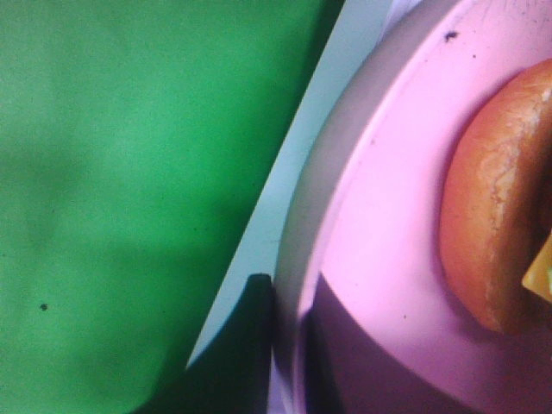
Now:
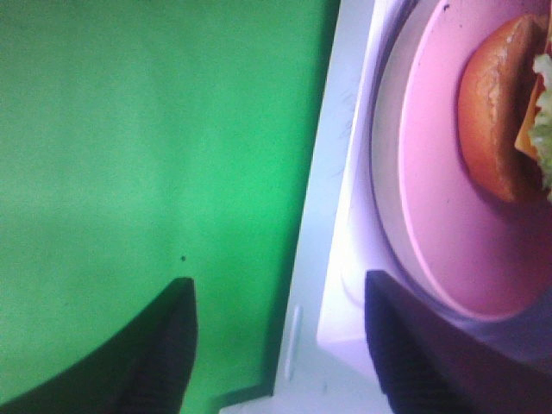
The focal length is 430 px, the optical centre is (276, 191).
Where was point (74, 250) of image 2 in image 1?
out of view
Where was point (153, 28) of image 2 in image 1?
out of view
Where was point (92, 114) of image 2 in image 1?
out of view
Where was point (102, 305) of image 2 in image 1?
out of view
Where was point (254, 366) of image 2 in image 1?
out of view
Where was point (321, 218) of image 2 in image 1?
hidden
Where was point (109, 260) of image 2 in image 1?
out of view
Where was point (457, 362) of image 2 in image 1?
on the gripper
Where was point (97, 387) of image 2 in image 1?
on the gripper
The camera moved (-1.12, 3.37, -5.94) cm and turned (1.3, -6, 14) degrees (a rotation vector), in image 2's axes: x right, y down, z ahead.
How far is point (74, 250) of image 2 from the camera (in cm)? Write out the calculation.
In image 1: out of view, so can't triangulate
Depth by eye ≈ 18.8 cm
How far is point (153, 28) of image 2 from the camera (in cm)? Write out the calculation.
In image 1: out of view, so can't triangulate
Depth by eye ≈ 19.7 cm
